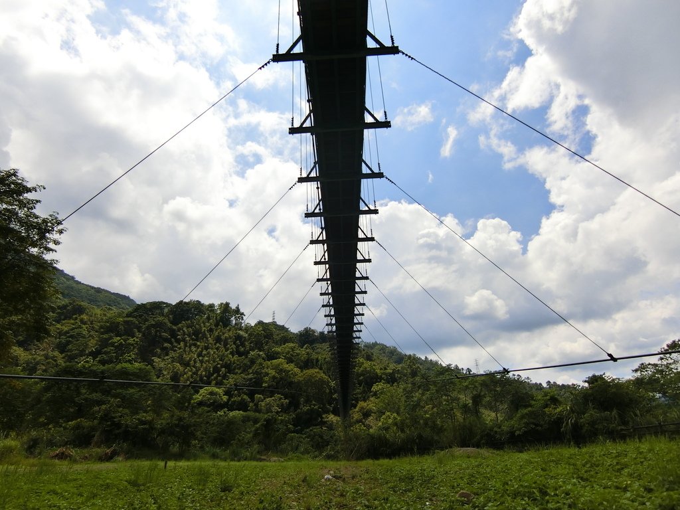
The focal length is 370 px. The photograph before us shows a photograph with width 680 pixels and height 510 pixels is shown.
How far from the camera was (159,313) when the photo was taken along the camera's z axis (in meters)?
71.6

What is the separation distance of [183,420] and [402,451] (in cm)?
1407

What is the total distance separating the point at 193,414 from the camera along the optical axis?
25594mm

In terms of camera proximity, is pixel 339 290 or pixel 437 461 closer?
pixel 437 461

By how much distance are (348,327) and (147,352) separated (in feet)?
169

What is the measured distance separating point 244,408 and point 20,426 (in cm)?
2621

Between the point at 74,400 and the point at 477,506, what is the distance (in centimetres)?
2633

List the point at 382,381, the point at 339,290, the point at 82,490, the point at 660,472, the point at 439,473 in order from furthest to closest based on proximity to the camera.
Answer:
the point at 382,381
the point at 339,290
the point at 439,473
the point at 82,490
the point at 660,472

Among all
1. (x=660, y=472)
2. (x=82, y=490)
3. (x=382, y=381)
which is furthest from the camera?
(x=382, y=381)

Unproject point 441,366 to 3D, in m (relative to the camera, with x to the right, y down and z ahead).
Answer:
(10.53, 11.64, 38.16)

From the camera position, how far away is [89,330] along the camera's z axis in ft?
197

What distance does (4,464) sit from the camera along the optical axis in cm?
1152

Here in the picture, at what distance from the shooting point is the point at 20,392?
74.9ft

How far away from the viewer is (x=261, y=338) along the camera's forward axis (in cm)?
7075

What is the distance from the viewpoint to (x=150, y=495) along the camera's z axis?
28.1 ft

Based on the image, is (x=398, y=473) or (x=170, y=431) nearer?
(x=398, y=473)

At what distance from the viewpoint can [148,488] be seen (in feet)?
30.5

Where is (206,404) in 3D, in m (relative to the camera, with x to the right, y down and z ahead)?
(-15.85, 17.83, 43.69)

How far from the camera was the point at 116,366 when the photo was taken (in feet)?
90.3

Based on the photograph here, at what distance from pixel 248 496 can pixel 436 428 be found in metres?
18.1

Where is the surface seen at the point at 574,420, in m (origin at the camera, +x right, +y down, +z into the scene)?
(11.23, 7.92, 17.55)

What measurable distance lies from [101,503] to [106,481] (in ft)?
7.73

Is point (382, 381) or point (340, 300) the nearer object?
point (340, 300)
